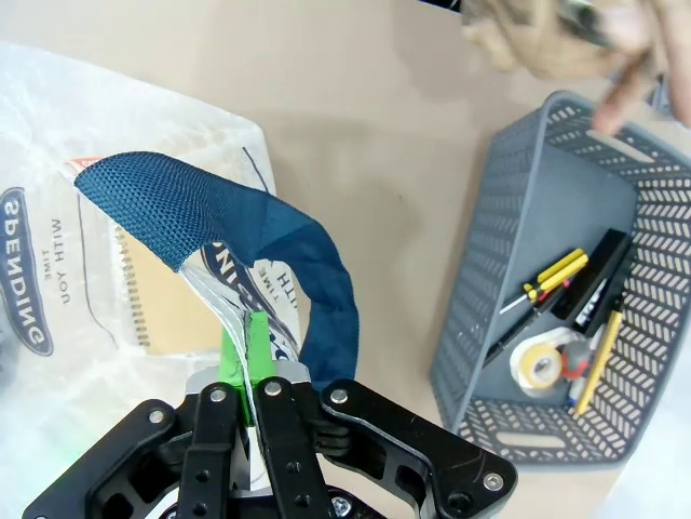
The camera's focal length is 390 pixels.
Query: Give me the range from the camera to the pencil seen at (599, 362). A rough figure will do.
Result: 32 cm.
Query: Could you work out the distance between the pencil seen at (599, 362) and the surface at (376, 148)? A rough figure will do.
Result: 29 cm.
Query: For this image, determine the depth of the surface at (286, 150). A rough figure will do.
Result: 28 cm.
Query: Need depth of the tape roll seen at (537, 367) from the camera. A rough figure will do.
Result: 32 cm.
